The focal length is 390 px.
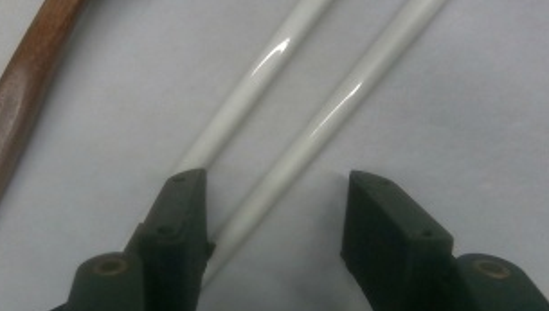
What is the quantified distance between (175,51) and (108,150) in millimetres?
34

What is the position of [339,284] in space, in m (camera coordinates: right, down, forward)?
(0.018, 0.037, 0.111)

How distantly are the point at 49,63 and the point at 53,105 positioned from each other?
0.043 ft

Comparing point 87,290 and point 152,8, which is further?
point 152,8

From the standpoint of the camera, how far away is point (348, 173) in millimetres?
113

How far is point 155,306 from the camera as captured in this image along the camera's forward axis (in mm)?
67

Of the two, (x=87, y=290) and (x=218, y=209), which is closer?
(x=87, y=290)

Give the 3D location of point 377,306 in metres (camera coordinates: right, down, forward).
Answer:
(0.020, 0.030, 0.079)

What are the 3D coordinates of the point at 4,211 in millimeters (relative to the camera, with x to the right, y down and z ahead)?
(-76, 16, 103)

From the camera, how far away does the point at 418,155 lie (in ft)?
0.376

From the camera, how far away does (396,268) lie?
2.81 inches

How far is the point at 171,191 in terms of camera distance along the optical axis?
8.2 centimetres

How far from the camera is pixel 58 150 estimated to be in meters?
0.105

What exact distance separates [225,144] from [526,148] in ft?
0.281

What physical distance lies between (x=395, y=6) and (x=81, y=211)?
0.347 feet

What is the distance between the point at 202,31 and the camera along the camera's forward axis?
0.110m

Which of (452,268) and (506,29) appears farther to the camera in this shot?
(506,29)

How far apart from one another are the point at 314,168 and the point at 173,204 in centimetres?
4.7

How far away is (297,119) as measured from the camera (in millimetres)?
112

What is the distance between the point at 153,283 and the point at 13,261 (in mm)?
64

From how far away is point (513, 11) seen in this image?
0.119 metres
